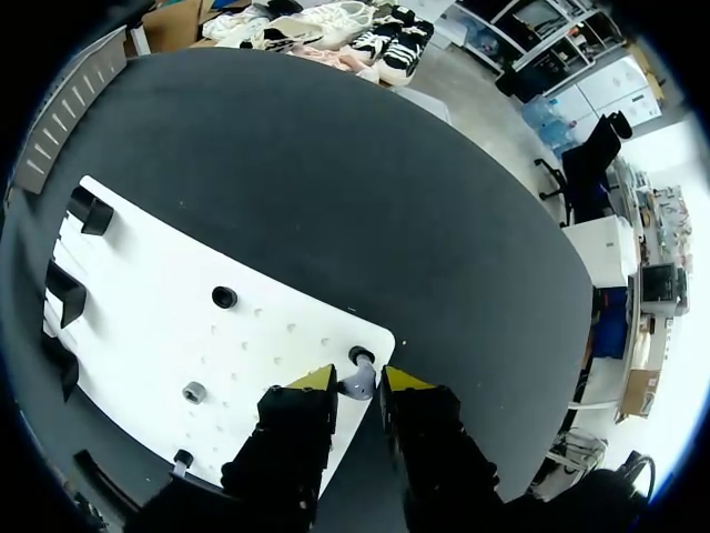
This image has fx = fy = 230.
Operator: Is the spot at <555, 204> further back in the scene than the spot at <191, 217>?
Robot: yes
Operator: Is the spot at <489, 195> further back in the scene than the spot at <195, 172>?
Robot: yes
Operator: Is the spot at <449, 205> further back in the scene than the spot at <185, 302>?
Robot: yes
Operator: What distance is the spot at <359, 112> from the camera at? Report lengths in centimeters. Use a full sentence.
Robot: The spot at <359, 112> is at a depth of 15.4 cm.
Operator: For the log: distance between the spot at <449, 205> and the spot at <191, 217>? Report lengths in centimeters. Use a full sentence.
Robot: The estimated distance from the spot at <191, 217> to the spot at <449, 205> is 18.5 cm.
